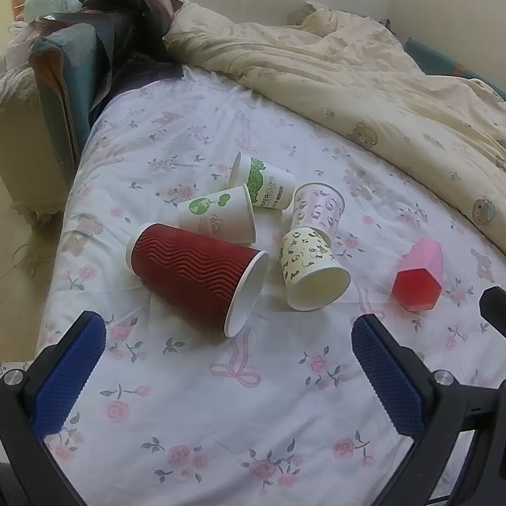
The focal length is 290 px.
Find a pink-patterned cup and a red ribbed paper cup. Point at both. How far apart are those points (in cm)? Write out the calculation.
Pink-patterned cup: pixel (319, 204), depth ≈ 33.7 cm
Red ribbed paper cup: pixel (211, 279), depth ≈ 23.8 cm
Difference in the image plane ≈ 14.2 cm
Depth difference = 33.7 - 23.8 = 9.9 cm
Straight-line distance = √(difference in the image plane² + depth difference²) = √(14.2² + 9.9²) = 17.3 cm
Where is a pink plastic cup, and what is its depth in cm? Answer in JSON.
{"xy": [416, 287], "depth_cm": 29.2}
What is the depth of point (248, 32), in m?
1.064
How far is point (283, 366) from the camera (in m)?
0.258
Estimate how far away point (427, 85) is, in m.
0.718
